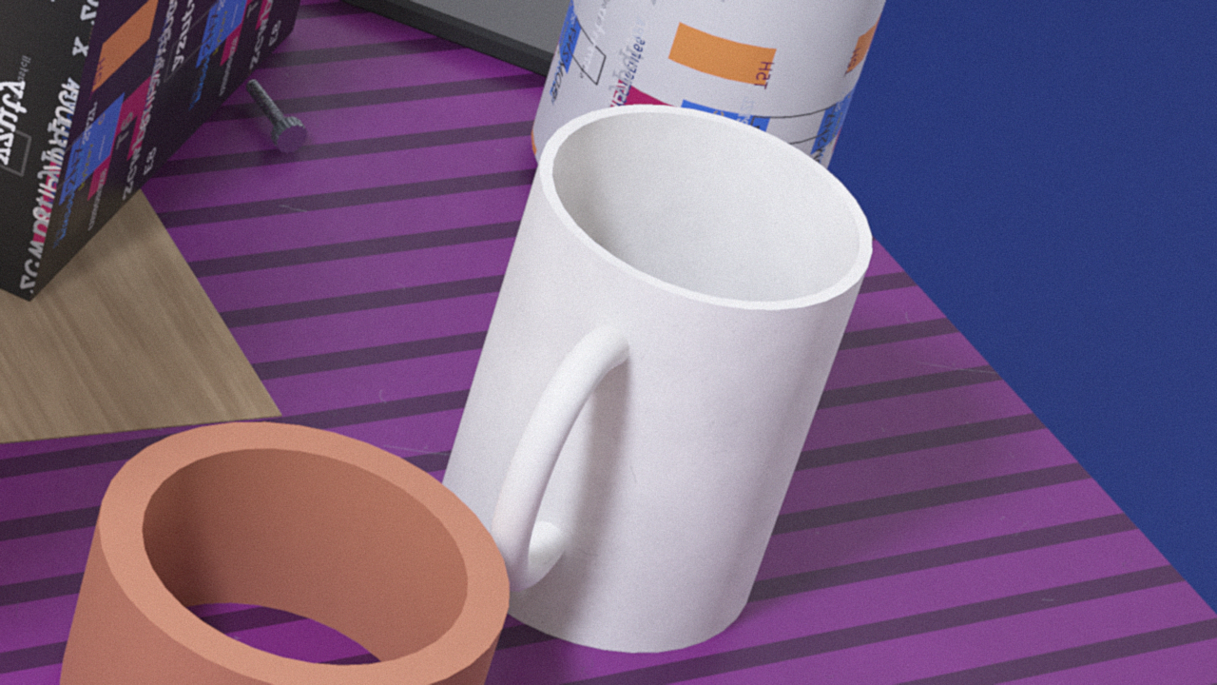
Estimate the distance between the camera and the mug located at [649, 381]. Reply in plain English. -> That's 102.6cm.
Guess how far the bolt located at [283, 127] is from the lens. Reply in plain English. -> 120.6cm from the camera.
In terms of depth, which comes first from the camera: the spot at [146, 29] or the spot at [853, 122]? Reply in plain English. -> It looks like the spot at [146, 29] is nearer.
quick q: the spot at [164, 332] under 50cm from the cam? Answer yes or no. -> no
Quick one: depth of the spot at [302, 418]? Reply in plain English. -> Maybe 111.6cm.
